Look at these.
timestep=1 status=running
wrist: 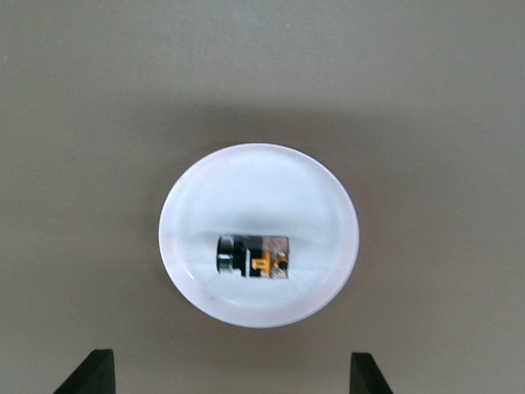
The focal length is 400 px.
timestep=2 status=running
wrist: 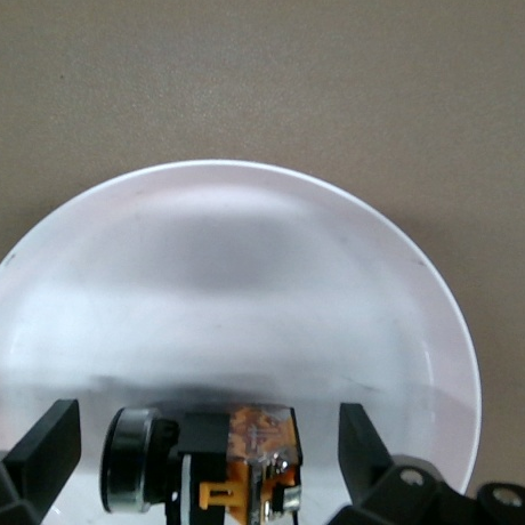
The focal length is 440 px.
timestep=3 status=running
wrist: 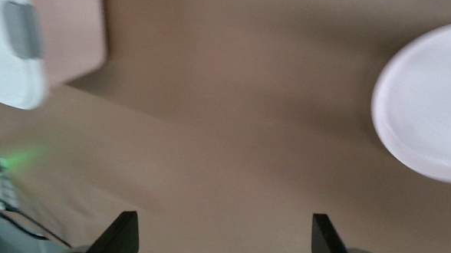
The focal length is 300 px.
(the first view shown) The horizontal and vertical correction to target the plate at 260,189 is 1.1 centimeters to the right and 5.9 centimeters up.
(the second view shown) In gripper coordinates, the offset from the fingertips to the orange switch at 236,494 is 0.9 centimeters to the right, 1.0 centimeters down and 3.3 centimeters back.
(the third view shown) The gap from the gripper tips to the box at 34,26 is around 36.1 centimeters.
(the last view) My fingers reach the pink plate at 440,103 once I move 23.5 centimeters to the right, 5.0 centimeters up and 18.0 centimeters forward.
